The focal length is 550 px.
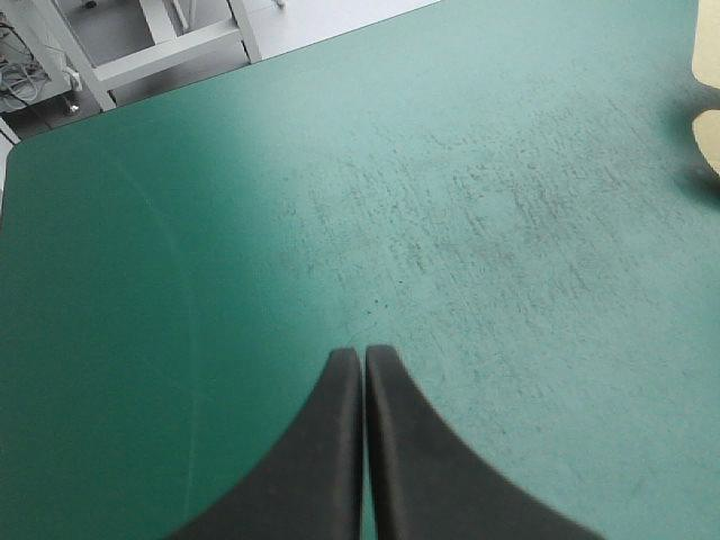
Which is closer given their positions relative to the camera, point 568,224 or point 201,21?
point 568,224

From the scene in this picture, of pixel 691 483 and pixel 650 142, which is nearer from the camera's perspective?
pixel 691 483

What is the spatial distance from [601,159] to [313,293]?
1.063 ft

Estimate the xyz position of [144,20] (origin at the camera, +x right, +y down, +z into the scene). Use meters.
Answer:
(-0.941, -0.990, 2.504)

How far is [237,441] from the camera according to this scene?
456mm

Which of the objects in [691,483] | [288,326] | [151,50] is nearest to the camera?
[691,483]

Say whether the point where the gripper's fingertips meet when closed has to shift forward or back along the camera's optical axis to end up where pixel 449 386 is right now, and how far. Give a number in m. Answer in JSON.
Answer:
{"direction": "forward", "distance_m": 0.335}

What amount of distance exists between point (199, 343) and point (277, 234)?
5.36 inches

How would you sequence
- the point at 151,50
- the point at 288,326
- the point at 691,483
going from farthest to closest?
the point at 151,50, the point at 288,326, the point at 691,483

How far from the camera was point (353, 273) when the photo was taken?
21.14 inches

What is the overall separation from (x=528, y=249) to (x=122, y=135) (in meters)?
0.52

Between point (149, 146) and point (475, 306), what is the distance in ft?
1.49

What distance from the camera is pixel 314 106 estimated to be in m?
0.70

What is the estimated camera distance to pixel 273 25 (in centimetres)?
243.0

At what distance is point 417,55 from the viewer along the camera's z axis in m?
0.72

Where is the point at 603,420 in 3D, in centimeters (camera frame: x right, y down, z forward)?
(18.6, 13.4, 42.2)

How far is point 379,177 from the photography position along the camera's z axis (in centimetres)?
60.7

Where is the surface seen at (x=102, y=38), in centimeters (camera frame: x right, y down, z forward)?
(-110.7, -89.4, 246.3)

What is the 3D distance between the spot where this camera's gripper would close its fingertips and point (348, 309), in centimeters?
39.5

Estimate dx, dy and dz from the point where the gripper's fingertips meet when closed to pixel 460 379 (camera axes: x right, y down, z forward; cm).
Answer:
(8.5, 8.2, 33.8)

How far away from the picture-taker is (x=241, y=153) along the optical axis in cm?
66.6

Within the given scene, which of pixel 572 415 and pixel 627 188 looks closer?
pixel 572 415

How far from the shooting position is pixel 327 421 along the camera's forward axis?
86mm

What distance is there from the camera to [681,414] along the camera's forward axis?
0.42 metres

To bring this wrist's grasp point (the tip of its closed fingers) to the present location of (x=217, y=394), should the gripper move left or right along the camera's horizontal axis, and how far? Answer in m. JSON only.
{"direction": "left", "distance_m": 0.121}

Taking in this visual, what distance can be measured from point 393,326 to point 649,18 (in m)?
0.52

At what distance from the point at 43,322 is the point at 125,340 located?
0.10 m
